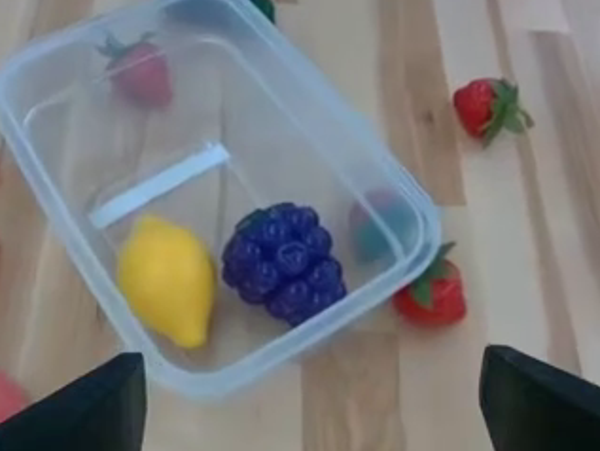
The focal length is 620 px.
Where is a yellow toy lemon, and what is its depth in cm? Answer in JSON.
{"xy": [165, 266], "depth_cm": 26.4}
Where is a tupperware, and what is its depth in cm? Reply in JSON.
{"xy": [258, 141], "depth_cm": 31.3}
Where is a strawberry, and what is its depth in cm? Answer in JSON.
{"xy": [489, 110], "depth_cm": 33.1}
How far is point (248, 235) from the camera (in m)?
0.266
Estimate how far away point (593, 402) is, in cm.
8.1
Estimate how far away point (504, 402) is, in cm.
9.7
